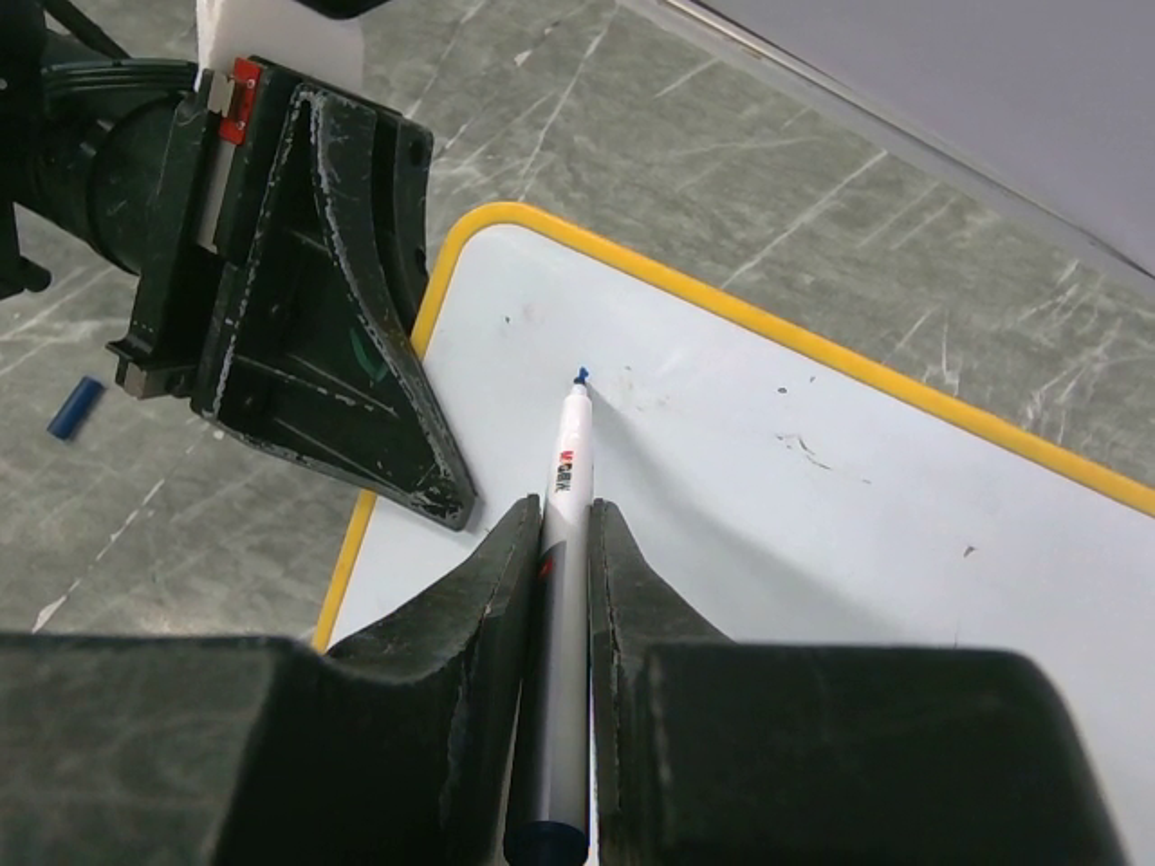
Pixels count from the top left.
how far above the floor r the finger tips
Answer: 0.299 m.
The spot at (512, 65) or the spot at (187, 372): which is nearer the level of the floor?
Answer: The spot at (512, 65).
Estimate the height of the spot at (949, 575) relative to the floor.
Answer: 0.265 m.
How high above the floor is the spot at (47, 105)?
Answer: 0.274 m.
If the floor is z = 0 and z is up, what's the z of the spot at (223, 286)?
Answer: 0.268 m.
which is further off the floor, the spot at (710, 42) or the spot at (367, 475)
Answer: The spot at (367, 475).
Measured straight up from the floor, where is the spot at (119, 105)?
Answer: 0.277 m.
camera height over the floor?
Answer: 0.447 m.
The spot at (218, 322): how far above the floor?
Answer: 0.263 m.
